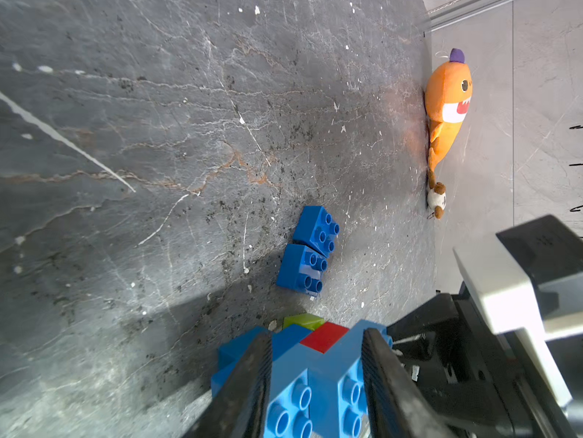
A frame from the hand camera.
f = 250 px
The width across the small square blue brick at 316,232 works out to 3.7 cm.
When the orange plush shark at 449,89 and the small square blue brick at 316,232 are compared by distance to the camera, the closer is the small square blue brick.
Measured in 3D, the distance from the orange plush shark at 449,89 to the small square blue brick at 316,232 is 49.1 cm.
